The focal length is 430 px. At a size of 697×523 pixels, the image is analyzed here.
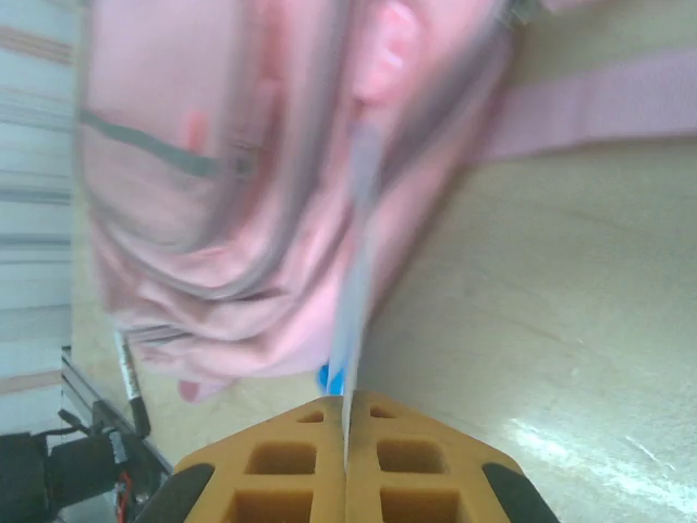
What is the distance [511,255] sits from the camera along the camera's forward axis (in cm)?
16.5

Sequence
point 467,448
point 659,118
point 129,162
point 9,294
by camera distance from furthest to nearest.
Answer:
1. point 9,294
2. point 129,162
3. point 659,118
4. point 467,448

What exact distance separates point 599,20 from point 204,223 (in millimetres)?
178

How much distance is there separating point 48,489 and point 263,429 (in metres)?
0.464

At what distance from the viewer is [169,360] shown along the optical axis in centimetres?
25.2

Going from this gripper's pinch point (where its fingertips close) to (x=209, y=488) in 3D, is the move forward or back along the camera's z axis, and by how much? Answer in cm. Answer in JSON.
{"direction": "back", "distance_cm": 3.6}

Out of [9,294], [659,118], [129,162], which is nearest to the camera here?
[659,118]

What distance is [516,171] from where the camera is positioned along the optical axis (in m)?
0.163

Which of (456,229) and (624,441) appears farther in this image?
(456,229)

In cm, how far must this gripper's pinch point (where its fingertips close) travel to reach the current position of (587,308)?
9.8

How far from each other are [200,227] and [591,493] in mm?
194

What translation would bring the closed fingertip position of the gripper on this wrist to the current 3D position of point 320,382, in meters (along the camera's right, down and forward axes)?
(-0.018, 0.034, 0.146)

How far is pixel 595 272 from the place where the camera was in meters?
0.144

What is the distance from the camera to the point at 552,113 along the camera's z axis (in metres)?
0.151

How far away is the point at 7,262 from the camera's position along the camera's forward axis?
0.611 meters

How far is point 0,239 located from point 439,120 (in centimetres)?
69.6

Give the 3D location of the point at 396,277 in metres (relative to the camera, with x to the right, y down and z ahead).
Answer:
(0.022, 0.008, 0.205)

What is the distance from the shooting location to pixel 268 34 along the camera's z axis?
174 mm

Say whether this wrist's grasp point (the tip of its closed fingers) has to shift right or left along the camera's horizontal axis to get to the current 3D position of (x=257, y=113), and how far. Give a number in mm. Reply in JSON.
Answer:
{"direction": "left", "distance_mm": 42}

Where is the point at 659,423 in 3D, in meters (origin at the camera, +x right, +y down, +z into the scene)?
(0.097, 0.051, 0.131)

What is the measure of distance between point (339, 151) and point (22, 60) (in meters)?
0.656

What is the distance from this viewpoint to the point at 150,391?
432 mm

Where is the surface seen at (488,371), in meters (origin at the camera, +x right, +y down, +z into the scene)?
(0.056, 0.045, 0.172)

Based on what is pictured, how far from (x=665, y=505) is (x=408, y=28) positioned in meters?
0.173

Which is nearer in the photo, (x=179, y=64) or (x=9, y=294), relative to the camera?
(x=179, y=64)

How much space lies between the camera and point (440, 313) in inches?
7.40

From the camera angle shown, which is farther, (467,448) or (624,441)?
(624,441)
